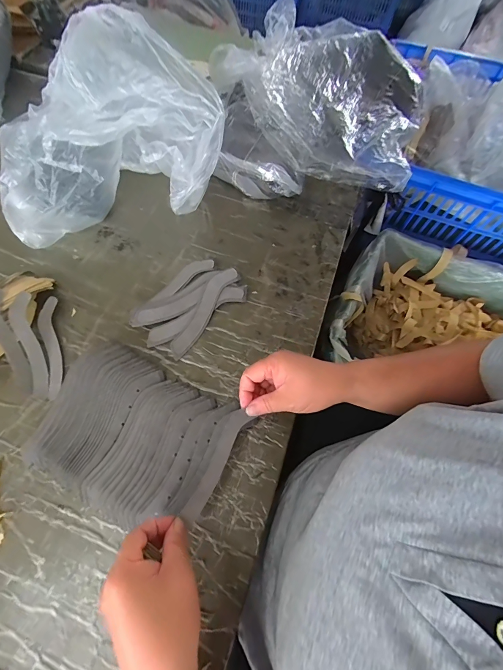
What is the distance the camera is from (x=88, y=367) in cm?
40.0

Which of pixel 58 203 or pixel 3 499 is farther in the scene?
pixel 58 203

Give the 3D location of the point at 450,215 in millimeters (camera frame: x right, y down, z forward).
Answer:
(393, -237, 642)

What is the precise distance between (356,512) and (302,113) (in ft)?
1.74

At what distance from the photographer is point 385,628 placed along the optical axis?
19.3 cm

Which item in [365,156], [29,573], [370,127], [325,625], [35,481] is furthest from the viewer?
[370,127]

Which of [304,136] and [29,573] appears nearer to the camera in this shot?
[29,573]

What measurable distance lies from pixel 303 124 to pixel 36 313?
485mm

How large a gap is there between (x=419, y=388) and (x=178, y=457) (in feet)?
0.91

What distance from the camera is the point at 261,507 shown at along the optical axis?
36.2cm

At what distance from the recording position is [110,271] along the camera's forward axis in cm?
48.4

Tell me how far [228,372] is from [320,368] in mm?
134

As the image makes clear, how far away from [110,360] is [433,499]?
0.37m

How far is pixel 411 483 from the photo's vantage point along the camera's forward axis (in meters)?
0.24

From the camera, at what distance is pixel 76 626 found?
30.9 centimetres

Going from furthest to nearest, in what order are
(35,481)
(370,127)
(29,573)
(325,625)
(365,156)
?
(370,127) > (365,156) > (35,481) > (29,573) > (325,625)

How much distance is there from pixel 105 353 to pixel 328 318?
0.39 meters

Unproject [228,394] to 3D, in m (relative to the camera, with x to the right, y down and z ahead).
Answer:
(-0.032, 0.078, 0.415)

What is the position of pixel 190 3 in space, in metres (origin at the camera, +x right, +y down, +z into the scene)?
(-0.229, -1.229, 1.148)

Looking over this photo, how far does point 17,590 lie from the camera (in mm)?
317

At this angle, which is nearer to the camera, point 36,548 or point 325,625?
point 325,625

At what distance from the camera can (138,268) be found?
1.603ft

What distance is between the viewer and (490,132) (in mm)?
646
